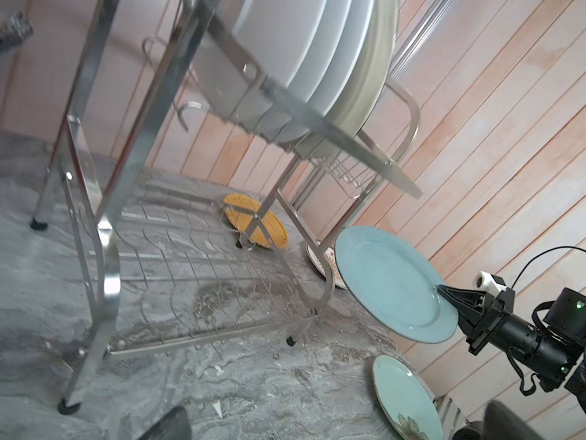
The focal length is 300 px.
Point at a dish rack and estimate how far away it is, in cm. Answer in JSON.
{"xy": [161, 250], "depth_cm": 48.0}
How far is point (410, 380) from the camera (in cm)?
69.0
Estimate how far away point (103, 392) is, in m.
0.301
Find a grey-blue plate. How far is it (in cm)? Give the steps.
Location: (390, 276)
Edges: (340, 234), (452, 333)
Span in pixels = √((452 - 340)² + (333 - 234)²) = 149 px
Actual span ≈ 21.7 cm
Distance = focal length · actual span / span in pixels = 300 · 21.7 / 149 = 43.7 cm
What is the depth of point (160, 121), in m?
0.211
